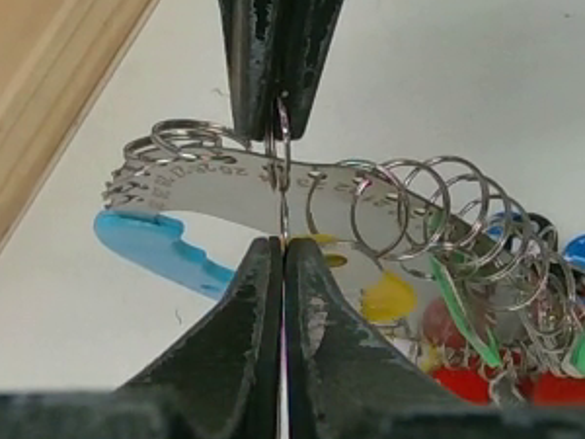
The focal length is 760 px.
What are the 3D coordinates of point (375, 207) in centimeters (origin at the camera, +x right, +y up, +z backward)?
(1.8, 0.3, -16.8)

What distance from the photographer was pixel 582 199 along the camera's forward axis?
315mm

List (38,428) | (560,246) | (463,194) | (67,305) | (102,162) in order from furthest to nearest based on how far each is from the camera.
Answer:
(102,162) → (67,305) → (463,194) → (560,246) → (38,428)

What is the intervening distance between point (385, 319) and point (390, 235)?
3.6cm

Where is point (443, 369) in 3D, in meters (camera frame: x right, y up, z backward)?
(0.045, -0.044, -0.230)

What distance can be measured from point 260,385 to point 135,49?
1.505 ft

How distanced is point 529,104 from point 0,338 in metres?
0.329

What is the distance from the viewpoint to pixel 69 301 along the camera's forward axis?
1.459 ft

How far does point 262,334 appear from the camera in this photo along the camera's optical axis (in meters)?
0.096

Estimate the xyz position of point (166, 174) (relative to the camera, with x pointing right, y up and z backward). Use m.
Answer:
(-0.028, 0.010, -0.169)

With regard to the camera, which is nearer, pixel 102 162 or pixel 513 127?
pixel 513 127

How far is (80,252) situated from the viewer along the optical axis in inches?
17.95

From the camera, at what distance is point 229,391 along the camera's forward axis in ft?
0.258

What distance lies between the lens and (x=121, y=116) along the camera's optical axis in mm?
488

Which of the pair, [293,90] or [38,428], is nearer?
[38,428]

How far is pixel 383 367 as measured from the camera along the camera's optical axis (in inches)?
3.39

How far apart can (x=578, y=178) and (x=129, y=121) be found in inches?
11.04

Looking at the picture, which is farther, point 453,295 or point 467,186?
point 467,186

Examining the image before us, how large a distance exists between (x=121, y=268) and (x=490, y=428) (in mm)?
414

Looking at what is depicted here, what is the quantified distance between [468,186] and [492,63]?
66 millimetres

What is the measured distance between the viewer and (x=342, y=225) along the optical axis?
17.1cm

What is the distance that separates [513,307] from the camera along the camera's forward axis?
8.02 inches

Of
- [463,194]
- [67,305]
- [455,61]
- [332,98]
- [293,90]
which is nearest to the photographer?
[293,90]
